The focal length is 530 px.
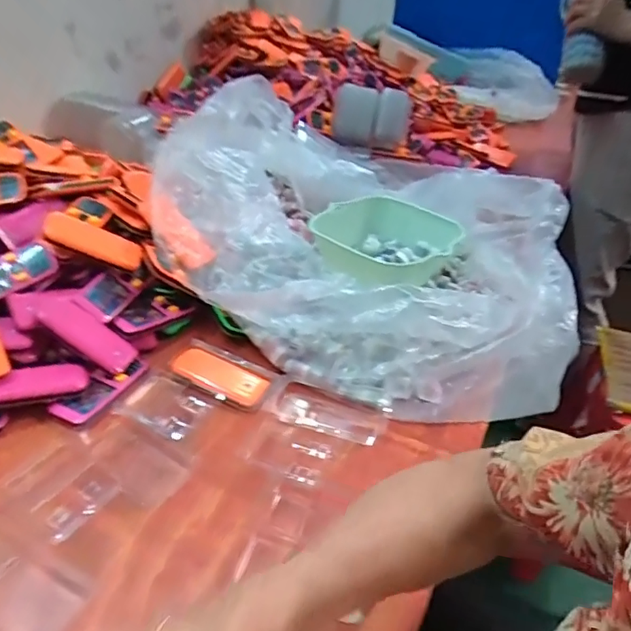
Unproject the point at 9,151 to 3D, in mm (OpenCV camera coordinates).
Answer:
(-389, -208, 670)

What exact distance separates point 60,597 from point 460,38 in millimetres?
1806

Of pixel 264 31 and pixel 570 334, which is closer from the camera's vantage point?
pixel 570 334

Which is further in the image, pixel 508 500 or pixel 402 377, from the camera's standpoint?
pixel 402 377

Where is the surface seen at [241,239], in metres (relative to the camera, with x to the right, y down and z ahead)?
(-0.089, -0.092, 0.634)

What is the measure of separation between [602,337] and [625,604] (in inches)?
38.25

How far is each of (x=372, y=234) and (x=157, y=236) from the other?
298 millimetres

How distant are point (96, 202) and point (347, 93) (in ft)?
1.603

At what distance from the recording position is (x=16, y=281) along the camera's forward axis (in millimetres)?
561

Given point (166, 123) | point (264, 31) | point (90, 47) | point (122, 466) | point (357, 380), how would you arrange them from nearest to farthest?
1. point (122, 466)
2. point (357, 380)
3. point (166, 123)
4. point (90, 47)
5. point (264, 31)

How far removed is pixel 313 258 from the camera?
673 mm

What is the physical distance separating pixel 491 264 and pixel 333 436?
0.341m

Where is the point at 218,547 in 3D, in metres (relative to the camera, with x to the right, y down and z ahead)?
(-0.078, 0.185, 0.422)

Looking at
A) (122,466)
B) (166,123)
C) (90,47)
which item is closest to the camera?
(122,466)

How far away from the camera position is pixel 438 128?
1.292 meters

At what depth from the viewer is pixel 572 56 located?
3.397 feet

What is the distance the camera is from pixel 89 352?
55.4cm

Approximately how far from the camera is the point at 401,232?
746mm

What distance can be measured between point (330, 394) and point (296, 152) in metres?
0.374

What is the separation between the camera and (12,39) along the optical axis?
107.5 cm

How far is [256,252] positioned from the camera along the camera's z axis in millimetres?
642

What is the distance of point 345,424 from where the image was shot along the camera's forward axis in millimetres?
549

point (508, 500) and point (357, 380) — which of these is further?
point (357, 380)
